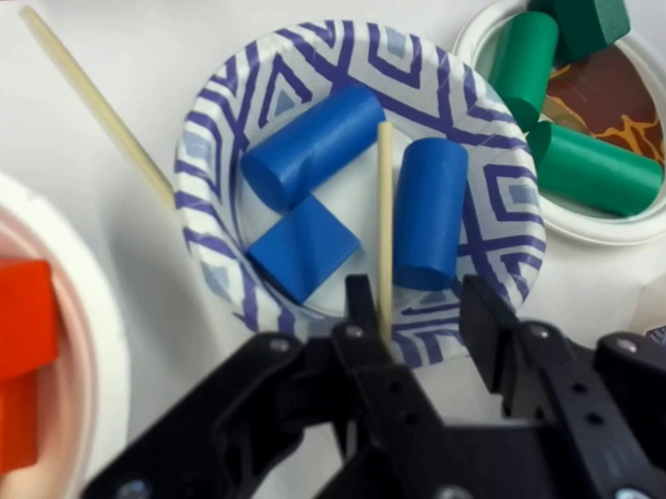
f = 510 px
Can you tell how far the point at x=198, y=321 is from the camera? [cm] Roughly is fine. The camera is 20 cm from the point at x=198, y=321.
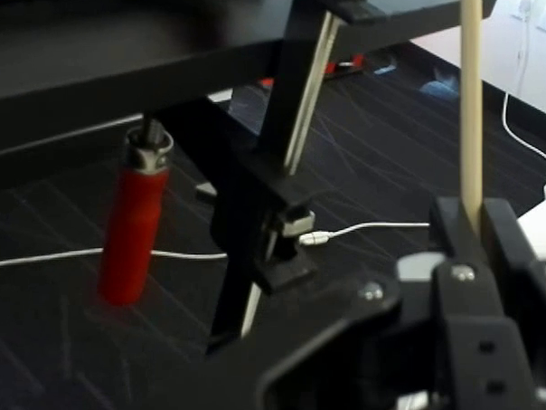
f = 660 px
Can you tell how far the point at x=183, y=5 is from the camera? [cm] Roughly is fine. The camera is 22 cm from the point at x=183, y=5.
